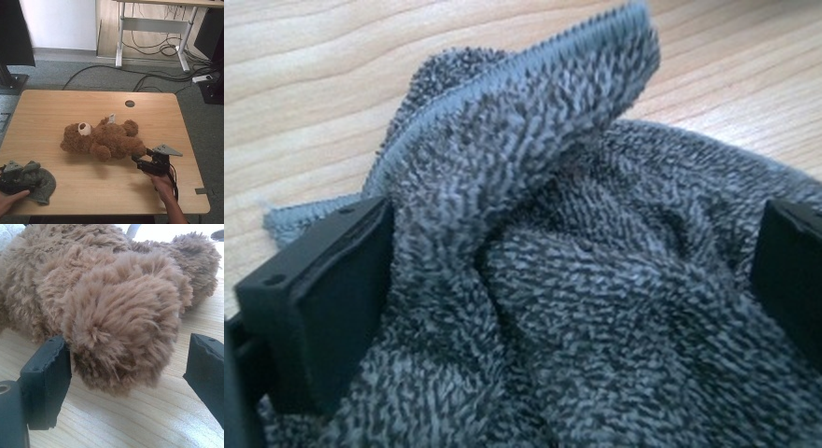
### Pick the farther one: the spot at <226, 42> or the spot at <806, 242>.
spot at <226, 42>

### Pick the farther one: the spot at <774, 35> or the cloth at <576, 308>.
spot at <774, 35>

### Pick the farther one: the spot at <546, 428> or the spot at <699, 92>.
spot at <699, 92>

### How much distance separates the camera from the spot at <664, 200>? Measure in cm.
10.5

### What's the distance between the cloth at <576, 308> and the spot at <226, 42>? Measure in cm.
13.4

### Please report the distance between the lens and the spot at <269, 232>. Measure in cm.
10.9

